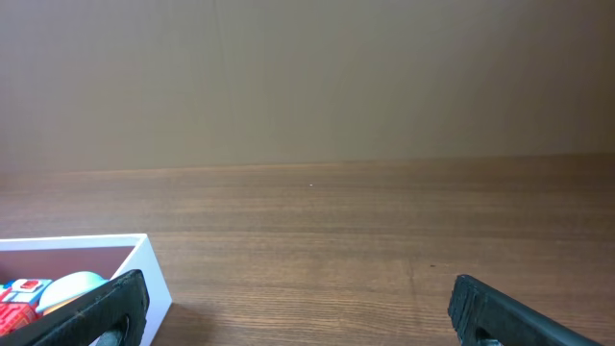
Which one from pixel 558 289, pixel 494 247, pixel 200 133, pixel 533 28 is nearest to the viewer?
pixel 558 289

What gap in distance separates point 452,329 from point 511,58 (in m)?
0.464

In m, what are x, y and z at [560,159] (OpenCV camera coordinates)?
(0.473, -0.024, 0.570)

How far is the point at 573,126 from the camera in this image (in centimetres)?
56.1

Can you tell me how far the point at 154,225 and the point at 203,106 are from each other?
25.4 centimetres

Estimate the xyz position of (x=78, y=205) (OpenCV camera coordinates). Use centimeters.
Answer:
(-40.7, 6.0, 55.5)

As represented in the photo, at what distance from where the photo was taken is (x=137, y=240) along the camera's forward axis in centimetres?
29.6

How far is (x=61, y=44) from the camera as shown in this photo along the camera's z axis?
1.919 feet

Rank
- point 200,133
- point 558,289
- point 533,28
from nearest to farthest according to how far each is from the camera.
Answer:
point 558,289
point 533,28
point 200,133

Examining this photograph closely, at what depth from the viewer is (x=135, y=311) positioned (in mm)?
88

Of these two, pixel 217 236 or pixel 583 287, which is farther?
pixel 217 236

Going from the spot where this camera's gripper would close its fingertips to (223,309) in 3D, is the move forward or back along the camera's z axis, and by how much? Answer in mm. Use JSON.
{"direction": "forward", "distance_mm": 226}

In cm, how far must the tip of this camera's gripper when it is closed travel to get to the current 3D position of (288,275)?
27.9

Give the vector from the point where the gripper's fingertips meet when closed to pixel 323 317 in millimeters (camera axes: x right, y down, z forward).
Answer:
(18, 108, 209)

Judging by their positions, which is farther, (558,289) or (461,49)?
(461,49)

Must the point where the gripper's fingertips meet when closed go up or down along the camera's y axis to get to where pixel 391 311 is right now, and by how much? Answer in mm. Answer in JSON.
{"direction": "down", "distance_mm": 102}

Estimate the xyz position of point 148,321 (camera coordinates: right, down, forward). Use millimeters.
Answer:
(-145, 139, 288)

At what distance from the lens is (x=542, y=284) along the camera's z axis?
31.8 centimetres

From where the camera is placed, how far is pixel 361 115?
59.1 cm

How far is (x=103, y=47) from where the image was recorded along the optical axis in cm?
58.0

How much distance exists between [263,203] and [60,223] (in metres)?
0.335

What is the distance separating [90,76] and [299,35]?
16.55 inches

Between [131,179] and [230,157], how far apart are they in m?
0.209

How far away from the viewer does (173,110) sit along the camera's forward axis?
2.044ft

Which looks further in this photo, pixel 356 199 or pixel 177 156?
pixel 177 156

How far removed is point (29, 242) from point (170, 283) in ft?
0.465

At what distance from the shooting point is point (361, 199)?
0.499 m
